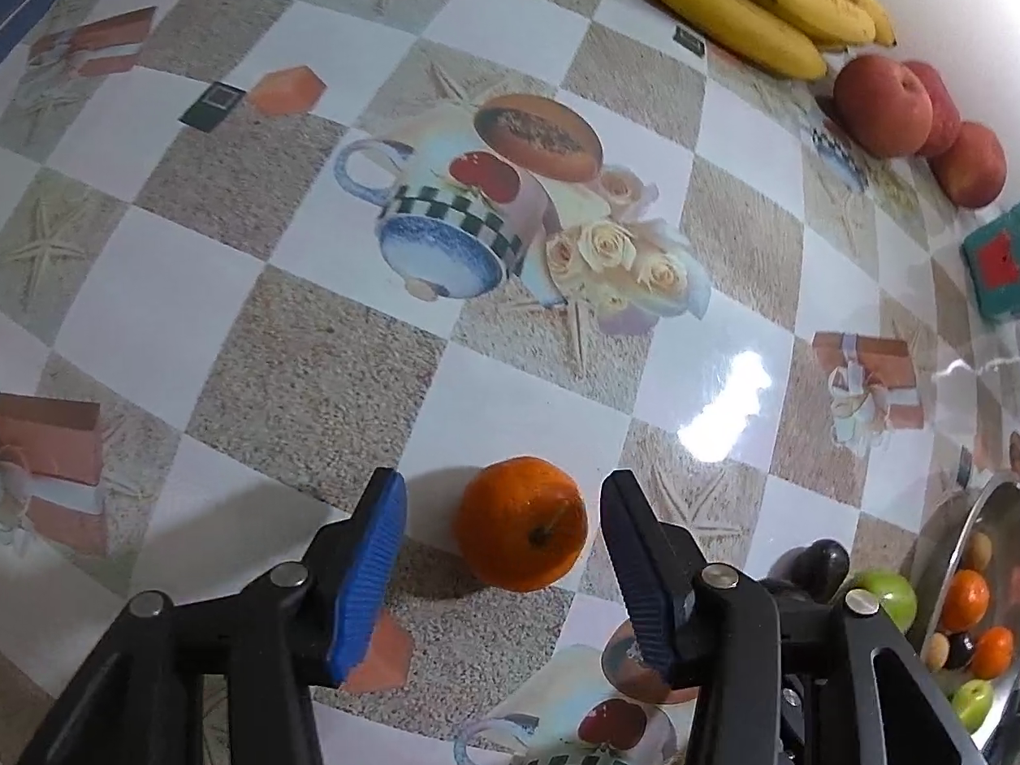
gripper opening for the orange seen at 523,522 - 0.035 m
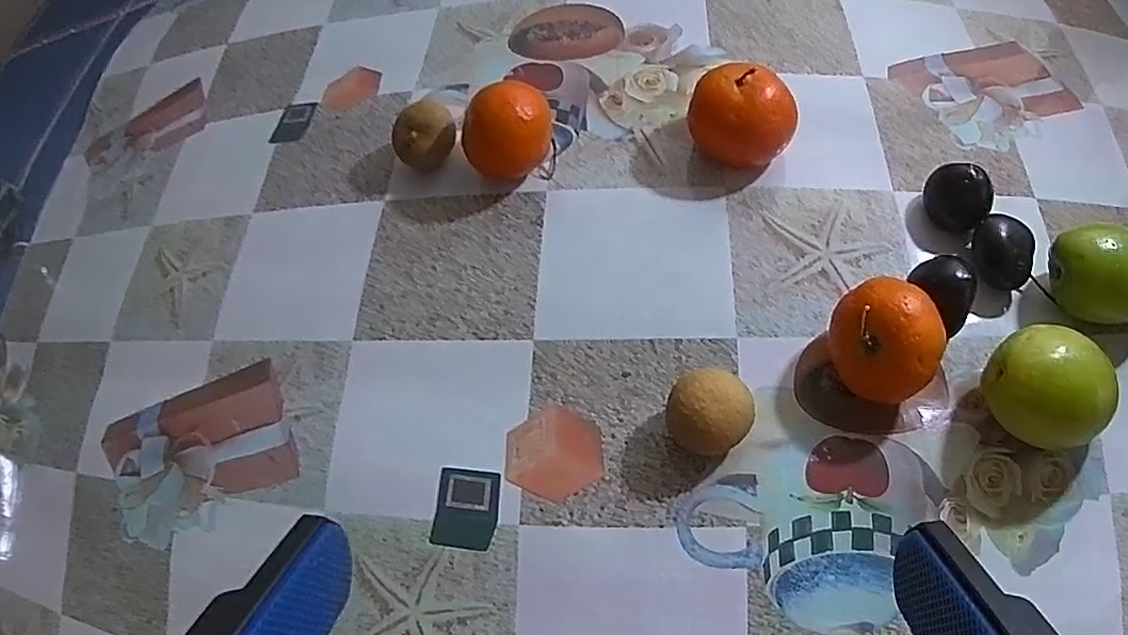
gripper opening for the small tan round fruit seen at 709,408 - 0.025 m
